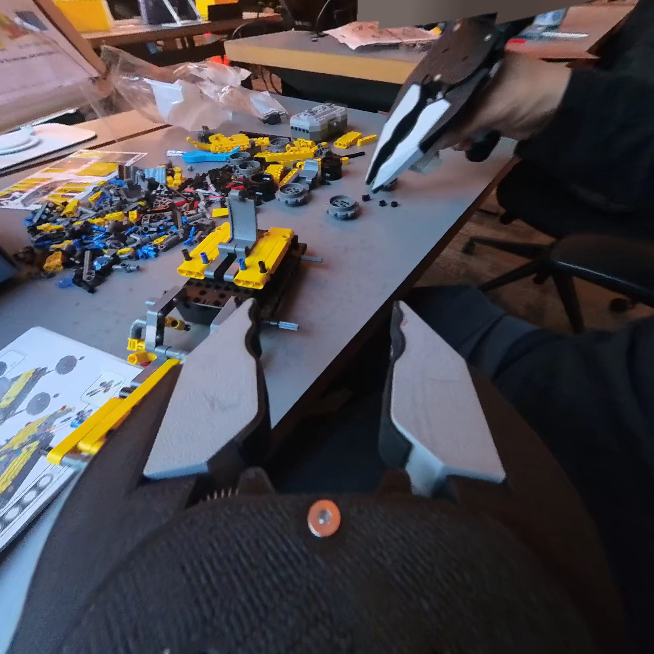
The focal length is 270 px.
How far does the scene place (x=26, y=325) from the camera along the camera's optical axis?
223mm

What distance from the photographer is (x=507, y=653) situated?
0.121 feet

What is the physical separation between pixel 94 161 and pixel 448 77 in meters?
0.514

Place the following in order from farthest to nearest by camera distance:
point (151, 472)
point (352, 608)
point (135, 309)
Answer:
point (135, 309)
point (151, 472)
point (352, 608)

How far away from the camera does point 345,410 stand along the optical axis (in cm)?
21.8

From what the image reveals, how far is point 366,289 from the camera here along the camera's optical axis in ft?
0.796

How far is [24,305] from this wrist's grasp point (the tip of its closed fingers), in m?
0.276

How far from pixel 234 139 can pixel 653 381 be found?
57.8 cm

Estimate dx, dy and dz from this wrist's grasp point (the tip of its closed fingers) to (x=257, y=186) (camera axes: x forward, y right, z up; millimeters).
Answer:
(184, -85, 157)

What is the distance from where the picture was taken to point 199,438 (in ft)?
0.222

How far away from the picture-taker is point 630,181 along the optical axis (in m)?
0.280

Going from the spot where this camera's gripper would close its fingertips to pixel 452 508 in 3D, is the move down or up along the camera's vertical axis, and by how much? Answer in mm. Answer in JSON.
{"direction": "down", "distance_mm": 49}

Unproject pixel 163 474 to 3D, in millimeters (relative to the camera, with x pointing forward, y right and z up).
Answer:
(60, -36, -32)

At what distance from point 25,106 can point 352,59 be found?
0.531 meters

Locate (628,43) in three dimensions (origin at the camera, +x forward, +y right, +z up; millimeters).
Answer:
(659, 724, 680)

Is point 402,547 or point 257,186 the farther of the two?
point 257,186

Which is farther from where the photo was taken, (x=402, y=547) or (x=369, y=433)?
(x=369, y=433)

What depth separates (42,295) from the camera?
0.245 metres

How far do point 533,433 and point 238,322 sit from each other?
3.97 inches

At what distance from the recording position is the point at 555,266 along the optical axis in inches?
13.02

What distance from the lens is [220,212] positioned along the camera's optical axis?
12.60 inches

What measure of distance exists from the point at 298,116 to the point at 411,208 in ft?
0.924

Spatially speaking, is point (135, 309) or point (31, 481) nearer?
point (31, 481)

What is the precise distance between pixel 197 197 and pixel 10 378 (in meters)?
0.260

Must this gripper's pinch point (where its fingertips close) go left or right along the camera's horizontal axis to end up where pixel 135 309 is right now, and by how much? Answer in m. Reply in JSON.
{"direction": "left", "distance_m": 0.162}

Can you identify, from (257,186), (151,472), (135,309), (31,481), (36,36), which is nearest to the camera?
(151,472)

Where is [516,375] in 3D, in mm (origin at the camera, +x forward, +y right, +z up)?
(240, 165, -42)
